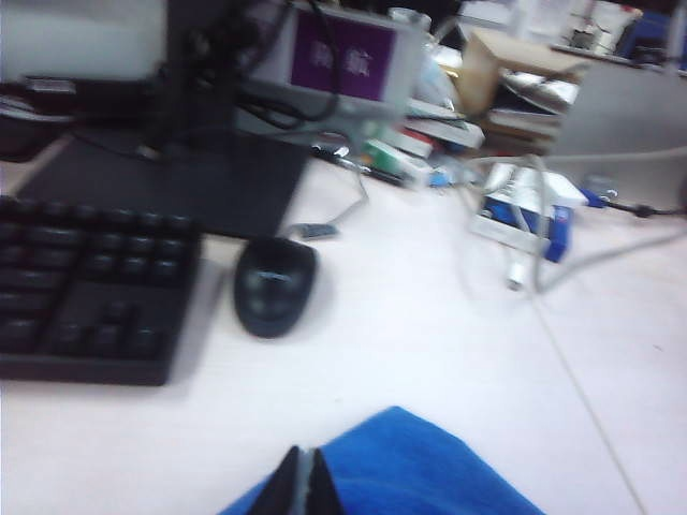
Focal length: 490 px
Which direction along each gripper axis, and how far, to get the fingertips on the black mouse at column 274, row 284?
left: 47 mm, down: 100 mm, forward: 221 mm
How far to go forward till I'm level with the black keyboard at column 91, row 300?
184 mm
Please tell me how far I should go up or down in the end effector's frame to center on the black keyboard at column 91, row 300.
down: 89 mm
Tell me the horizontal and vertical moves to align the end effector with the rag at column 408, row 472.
right: 35 mm, down: 128 mm
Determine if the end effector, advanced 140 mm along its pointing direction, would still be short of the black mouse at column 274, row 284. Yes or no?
yes
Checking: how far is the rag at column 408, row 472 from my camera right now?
239 mm
